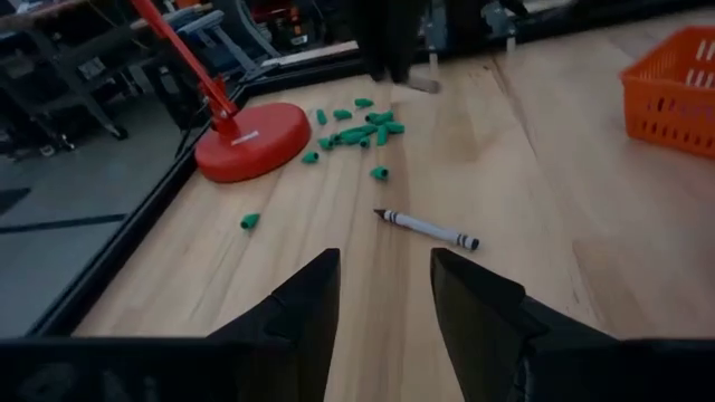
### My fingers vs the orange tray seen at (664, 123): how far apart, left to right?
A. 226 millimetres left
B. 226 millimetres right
B. 226 millimetres right

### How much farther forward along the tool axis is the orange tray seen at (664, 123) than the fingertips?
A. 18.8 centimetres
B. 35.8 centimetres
A. 18.8 centimetres

